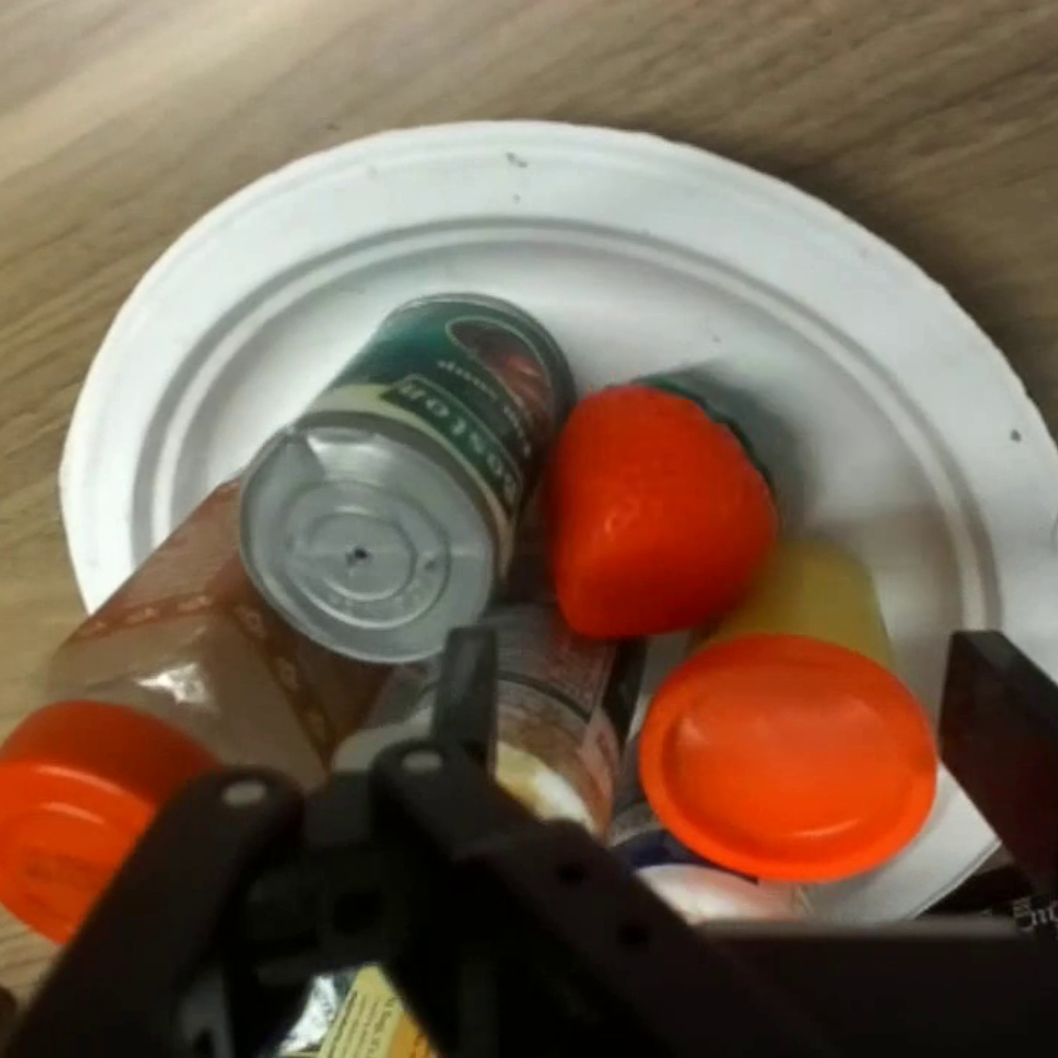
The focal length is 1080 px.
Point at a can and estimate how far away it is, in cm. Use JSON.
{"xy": [369, 545], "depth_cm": 16.8}
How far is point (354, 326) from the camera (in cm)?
22.3
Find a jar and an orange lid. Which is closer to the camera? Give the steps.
Jar: pixel (206, 704), depth ≈ 16.3 cm
Orange lid: pixel (795, 757), depth ≈ 18.5 cm
Depths: 16.3 < 18.5
Answer: jar
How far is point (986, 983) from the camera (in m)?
0.089
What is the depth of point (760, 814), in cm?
19.0
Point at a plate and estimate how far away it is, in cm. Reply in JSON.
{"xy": [523, 172], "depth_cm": 18.0}
